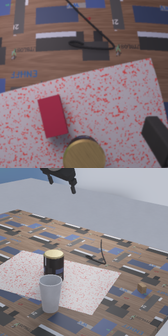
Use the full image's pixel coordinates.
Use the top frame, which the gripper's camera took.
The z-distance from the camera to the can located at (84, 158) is 0.31 metres.
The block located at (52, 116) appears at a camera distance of 0.40 metres.
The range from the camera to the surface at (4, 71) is 0.45 metres.
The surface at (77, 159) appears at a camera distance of 0.31 metres.
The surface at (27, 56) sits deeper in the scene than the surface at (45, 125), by 0.07 metres.
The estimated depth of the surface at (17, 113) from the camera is 0.43 metres.
